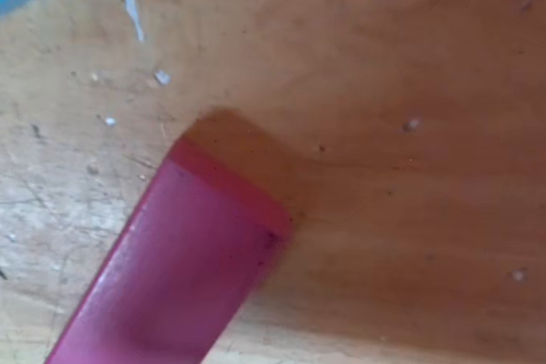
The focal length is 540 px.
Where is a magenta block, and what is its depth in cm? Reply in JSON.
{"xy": [205, 235], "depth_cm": 10.5}
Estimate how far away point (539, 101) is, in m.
0.107
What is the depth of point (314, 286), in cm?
12.2
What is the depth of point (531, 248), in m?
0.115
